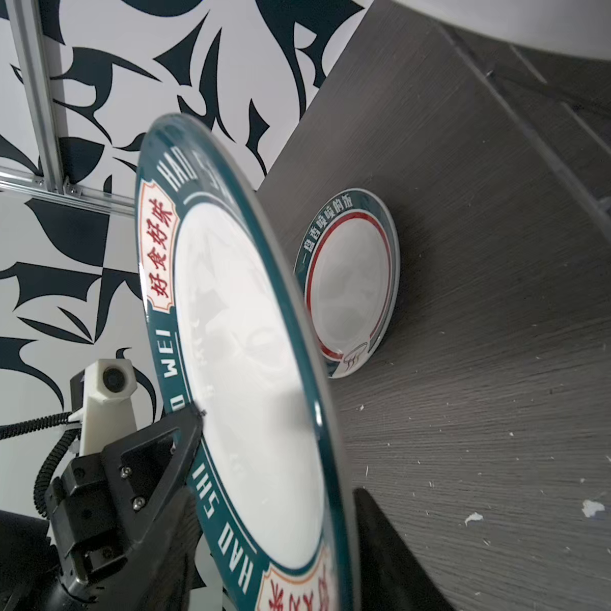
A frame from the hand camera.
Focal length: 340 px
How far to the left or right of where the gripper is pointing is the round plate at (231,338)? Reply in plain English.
Probably 0.018 m left.
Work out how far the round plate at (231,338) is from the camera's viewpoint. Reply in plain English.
0.168 m or so.
